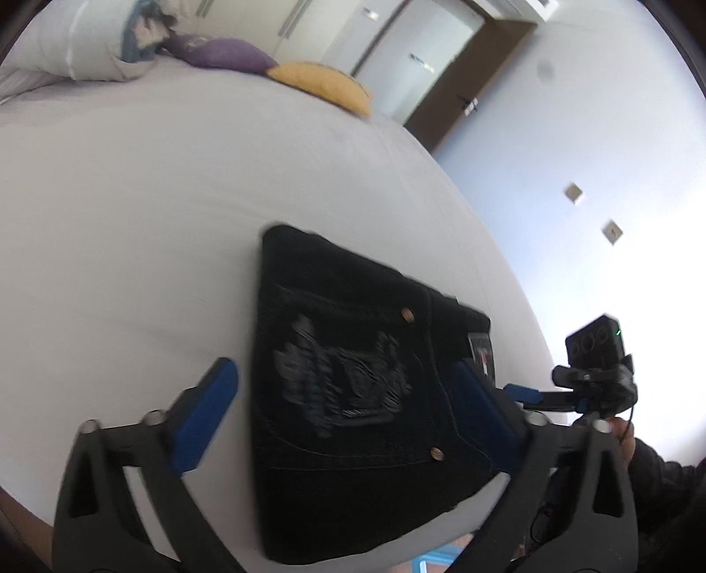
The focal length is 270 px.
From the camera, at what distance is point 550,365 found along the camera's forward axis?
1.394 ft

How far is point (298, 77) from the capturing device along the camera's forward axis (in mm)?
790

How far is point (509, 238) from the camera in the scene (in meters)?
1.688

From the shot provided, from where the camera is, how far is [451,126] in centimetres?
239.2

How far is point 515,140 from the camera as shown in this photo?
1.759m

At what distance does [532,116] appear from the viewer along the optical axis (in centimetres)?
160.9

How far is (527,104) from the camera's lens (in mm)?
1660

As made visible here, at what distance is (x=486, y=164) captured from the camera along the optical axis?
199.0 centimetres

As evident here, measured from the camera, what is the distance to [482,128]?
82.05 inches

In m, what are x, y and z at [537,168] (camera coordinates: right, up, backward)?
(1.445, 0.916, -1.552)
